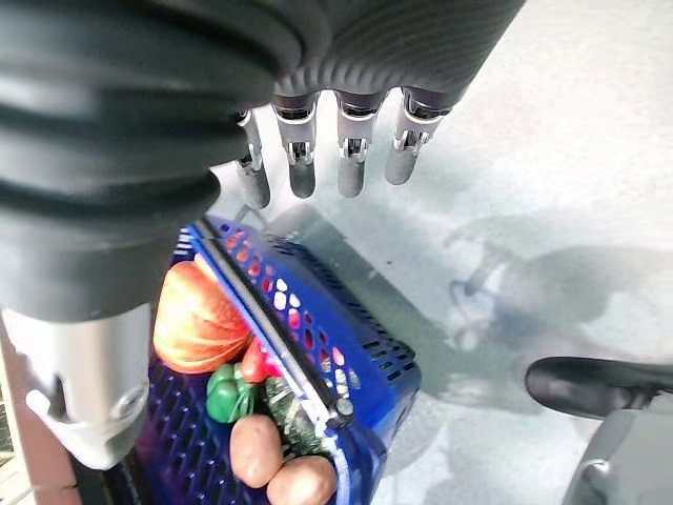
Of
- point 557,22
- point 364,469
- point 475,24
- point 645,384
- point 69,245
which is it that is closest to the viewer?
point 69,245

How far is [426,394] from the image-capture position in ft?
1.911

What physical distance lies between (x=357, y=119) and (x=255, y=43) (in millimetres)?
91

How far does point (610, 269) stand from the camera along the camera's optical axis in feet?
1.555

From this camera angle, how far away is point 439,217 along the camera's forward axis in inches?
23.43

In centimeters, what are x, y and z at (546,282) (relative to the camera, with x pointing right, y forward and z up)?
(34.3, 51.1, -2.2)

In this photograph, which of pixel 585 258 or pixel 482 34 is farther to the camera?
pixel 585 258

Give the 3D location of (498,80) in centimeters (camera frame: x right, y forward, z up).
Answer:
(29.9, 56.2, 31.4)

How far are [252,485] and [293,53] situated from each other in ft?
1.661

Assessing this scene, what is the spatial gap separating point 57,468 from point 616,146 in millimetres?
815

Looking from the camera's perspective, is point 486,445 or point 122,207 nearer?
point 122,207

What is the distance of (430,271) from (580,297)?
0.705 ft

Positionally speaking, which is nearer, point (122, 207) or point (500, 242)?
point (122, 207)

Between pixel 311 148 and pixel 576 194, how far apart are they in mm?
524

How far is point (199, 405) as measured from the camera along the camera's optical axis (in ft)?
1.654

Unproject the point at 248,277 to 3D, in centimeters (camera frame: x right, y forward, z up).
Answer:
(-6.7, 31.2, -0.9)

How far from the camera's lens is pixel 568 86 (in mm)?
513

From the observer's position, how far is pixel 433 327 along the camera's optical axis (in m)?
0.585

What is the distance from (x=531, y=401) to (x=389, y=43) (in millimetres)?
590

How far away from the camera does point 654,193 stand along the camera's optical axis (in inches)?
18.02

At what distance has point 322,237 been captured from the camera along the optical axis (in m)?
0.712

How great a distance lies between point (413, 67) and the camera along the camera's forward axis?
0.081m

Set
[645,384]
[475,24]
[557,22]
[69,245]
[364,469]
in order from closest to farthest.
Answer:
[69,245], [475,24], [364,469], [645,384], [557,22]
